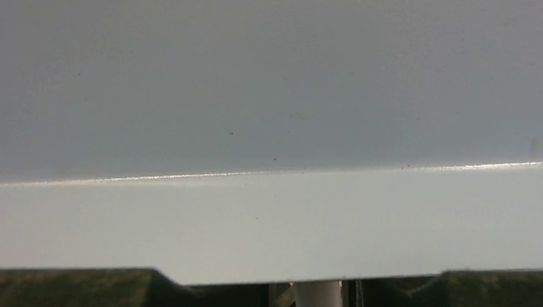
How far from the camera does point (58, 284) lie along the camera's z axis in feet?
0.118

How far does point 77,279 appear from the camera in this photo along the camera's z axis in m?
0.036

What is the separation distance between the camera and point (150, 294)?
0.112 feet

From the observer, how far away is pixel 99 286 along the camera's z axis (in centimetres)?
3.5

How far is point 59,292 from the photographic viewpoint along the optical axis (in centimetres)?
3.5
